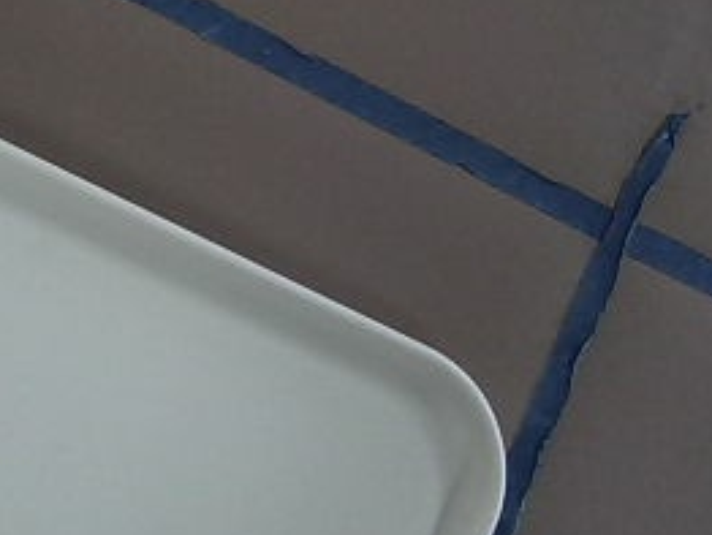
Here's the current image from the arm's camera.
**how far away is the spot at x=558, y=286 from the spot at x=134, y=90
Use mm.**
roughly 126 mm

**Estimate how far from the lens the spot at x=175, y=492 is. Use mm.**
roughly 320 mm

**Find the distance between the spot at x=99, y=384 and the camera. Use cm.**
roughly 31.7 cm

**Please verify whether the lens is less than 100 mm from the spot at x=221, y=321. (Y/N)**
N

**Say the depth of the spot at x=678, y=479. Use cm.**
roughly 35.5 cm

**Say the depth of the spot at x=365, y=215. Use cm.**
roughly 33.7 cm

